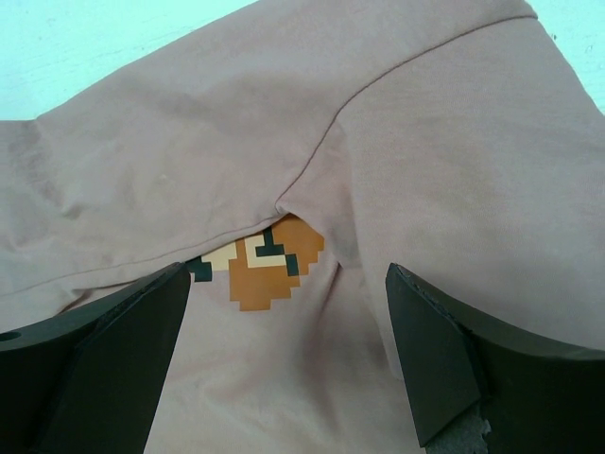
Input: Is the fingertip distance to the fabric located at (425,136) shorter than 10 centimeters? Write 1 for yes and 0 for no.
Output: 1
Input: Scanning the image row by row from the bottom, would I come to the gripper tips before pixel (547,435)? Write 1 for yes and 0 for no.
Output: 0
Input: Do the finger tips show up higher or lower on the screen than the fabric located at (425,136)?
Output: lower
